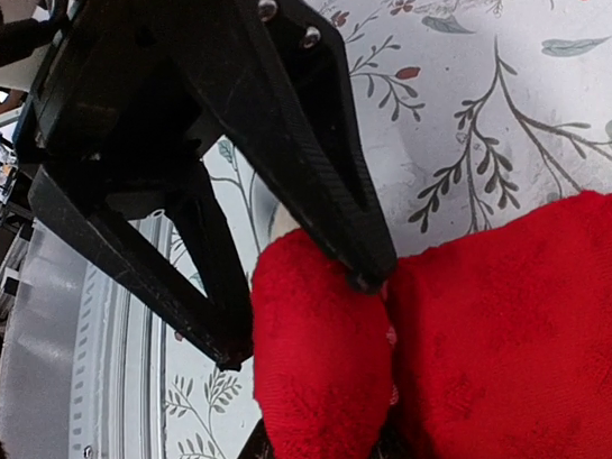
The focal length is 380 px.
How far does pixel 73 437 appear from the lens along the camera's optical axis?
0.205m

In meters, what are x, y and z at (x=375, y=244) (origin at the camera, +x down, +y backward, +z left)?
(0.003, -0.082, -0.015)

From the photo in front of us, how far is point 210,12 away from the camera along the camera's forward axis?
0.200 ft

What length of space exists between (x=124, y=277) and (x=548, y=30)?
16.4cm

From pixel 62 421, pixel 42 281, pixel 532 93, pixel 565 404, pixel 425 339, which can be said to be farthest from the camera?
pixel 42 281

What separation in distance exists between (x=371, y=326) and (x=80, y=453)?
0.235 m

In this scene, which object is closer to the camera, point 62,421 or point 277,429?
point 277,429

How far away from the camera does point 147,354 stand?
18.2 centimetres

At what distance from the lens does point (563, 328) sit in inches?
2.66

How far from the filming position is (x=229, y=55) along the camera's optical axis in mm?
63

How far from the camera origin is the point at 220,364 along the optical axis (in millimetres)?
93

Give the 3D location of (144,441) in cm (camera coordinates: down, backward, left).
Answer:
(10.4, -15.8, 8.1)

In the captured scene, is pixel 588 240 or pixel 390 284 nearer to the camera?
pixel 588 240

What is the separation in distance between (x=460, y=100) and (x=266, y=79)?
3.50 inches

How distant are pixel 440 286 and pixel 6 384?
0.594 metres

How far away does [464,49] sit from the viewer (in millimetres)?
133

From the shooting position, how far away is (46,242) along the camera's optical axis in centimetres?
45.9

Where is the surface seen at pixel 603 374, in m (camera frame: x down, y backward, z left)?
(0.030, -0.059, -0.062)

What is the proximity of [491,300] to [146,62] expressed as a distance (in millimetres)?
98

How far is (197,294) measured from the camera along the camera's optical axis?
0.098 meters

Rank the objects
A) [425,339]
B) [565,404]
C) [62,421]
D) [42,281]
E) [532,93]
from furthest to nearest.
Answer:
[42,281] > [62,421] > [532,93] > [425,339] > [565,404]

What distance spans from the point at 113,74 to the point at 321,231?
6.2 cm

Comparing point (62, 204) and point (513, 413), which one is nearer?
point (513, 413)
